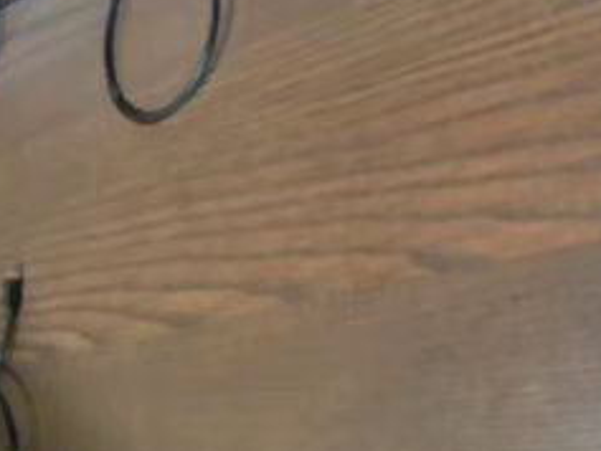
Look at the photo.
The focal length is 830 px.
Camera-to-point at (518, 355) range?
32.0 cm
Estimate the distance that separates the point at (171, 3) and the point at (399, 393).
25.9 cm
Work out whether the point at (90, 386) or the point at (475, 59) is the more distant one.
the point at (90, 386)
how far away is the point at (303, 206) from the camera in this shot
40.4 cm
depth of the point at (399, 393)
35.9 cm
